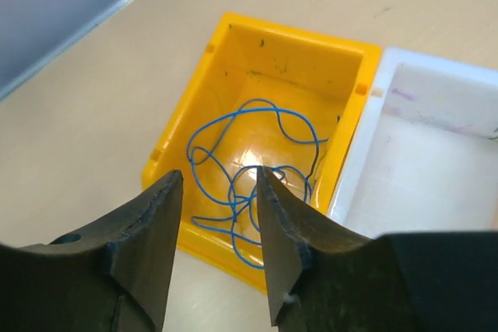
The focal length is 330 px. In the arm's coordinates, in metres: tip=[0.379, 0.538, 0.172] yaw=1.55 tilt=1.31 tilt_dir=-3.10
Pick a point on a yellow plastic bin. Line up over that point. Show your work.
Yellow plastic bin: pixel (292, 34)
Where the gripper would land: (259, 224)
Offset right in the image ~ 0.040 m
Offset up in the image ~ 0.117 m
Image right, in the arm's axes = (cos(yaw), sin(yaw)) = (cos(1.55), sin(1.55)) = (0.021, 1.000)
Image up, in the arm's axes = (-sin(yaw), cos(yaw)) = (-1.000, 0.021)
Move = offset right * image right + offset up * image up = 0.040 * (0.021, 1.000) + 0.117 * (-1.000, 0.021) = (-0.116, 0.042) m
Target = tip + move = (0.379, 0.538) + (-0.116, 0.042) = (0.263, 0.580) m
Length of the move = sqrt((-0.116)**2 + 0.042**2) = 0.123 m
Lined up already (within 0.02 m)? 0.123 >= 0.02, so no
